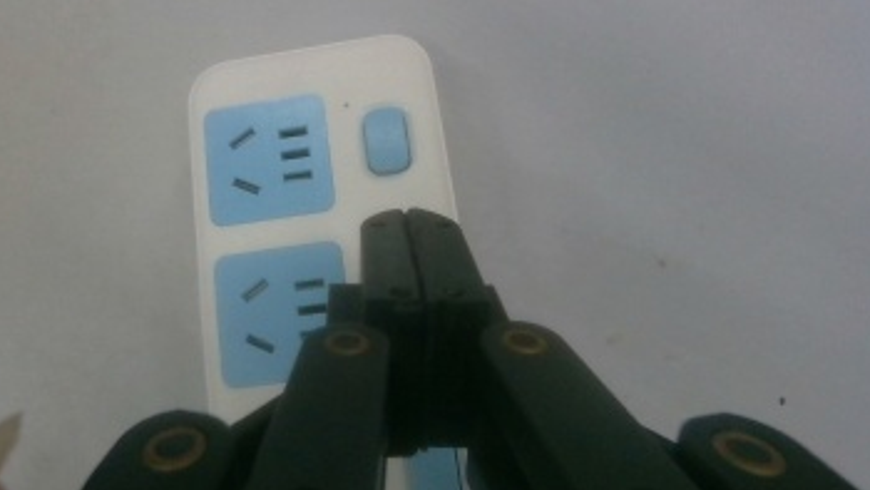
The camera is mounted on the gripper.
1 inch: is the blue switch at <386, 140> wider than that? (yes/no) no
What distance separates the power strip at <304, 155> from the blue switch at <386, 140>? Round it. The distance is about 1 inch.
